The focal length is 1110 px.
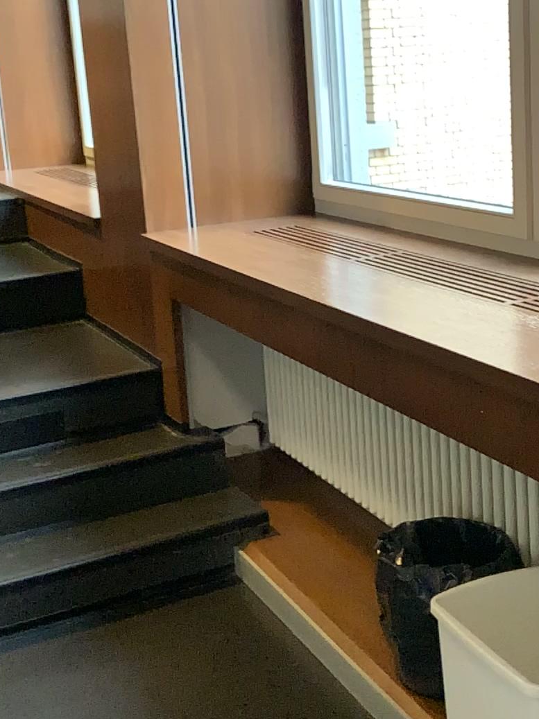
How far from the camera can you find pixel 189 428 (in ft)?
13.1

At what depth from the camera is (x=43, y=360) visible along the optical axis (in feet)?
13.5

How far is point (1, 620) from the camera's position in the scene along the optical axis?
313 cm

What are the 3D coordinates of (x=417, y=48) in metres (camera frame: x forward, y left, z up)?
(3.99, -0.55, 1.15)

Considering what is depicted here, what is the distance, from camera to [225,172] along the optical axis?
3847mm

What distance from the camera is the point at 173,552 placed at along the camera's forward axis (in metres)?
3.38

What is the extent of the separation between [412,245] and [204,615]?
1.19 meters

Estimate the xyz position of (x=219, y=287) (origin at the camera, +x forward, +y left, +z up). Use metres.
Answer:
(3.08, 0.14, 0.20)

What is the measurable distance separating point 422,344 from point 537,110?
3.08ft

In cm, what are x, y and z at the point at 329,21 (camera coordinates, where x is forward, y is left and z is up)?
(380, -21, 118)

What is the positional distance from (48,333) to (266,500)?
134 centimetres

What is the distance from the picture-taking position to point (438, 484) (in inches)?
112

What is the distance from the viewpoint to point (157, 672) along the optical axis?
2.90 m

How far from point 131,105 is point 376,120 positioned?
0.94 metres

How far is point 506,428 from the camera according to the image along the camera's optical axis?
193 cm

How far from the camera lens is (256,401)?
3851 mm
